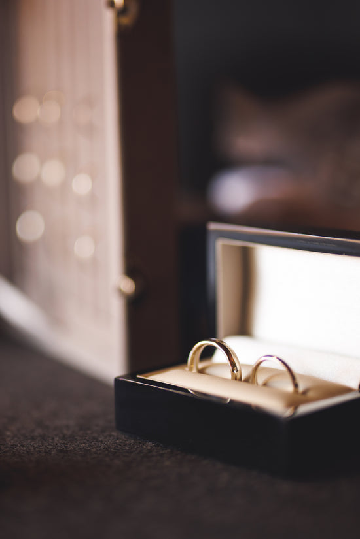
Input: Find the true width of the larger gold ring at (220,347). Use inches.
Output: It's about 0.8in across.
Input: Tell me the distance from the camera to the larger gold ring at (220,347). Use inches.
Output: Approximately 14.9in.
